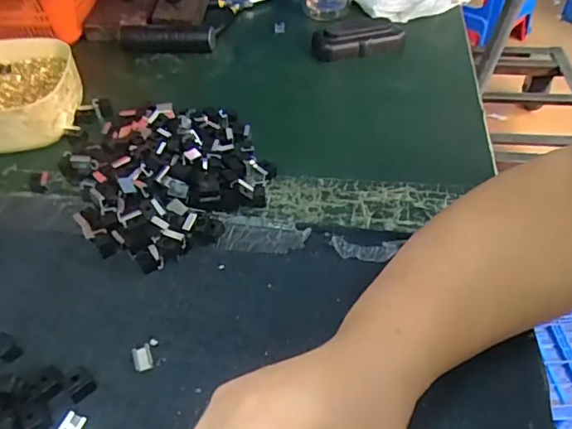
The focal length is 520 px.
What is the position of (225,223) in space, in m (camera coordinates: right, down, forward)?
(-0.050, 0.007, 0.429)

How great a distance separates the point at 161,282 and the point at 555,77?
5.301ft

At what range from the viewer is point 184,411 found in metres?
0.322

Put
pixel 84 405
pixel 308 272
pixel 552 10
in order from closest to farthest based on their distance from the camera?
pixel 84 405 → pixel 308 272 → pixel 552 10

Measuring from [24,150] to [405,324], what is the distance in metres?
0.426

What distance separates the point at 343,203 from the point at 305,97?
165 mm

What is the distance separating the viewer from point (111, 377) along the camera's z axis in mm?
337

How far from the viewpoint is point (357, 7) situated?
700 mm

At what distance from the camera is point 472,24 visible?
1796 millimetres

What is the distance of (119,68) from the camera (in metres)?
0.636

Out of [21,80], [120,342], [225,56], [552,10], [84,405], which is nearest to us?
[84,405]

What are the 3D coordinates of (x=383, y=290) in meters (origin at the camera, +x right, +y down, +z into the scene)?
(0.055, 0.043, 0.291)

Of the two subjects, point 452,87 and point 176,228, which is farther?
point 452,87

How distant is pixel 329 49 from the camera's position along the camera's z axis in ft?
2.003

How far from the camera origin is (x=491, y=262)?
0.284 metres

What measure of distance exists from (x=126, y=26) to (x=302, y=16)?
0.756ft

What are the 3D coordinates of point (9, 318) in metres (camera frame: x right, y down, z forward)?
(-0.198, 0.075, 0.372)

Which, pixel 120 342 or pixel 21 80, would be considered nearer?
pixel 120 342

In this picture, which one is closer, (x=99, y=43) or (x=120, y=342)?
(x=120, y=342)

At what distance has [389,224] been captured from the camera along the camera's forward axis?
0.429m

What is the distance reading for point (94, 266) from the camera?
408mm

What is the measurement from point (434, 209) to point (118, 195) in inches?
10.52

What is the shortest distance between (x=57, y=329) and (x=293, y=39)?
0.461 meters
